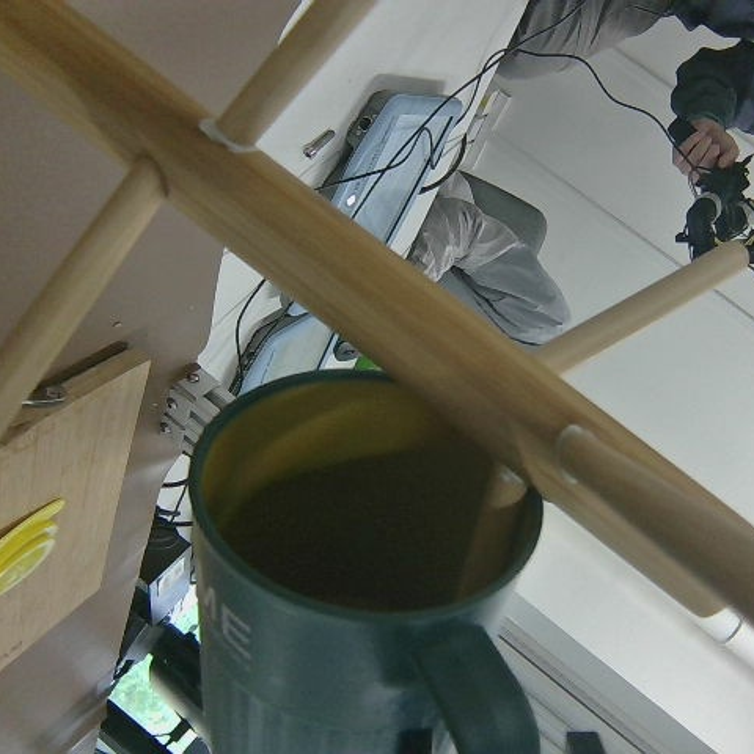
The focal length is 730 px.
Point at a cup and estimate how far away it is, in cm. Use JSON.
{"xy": [340, 495], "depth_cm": 20.4}
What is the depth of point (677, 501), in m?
0.11
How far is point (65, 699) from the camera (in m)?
0.90
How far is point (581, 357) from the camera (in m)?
0.18
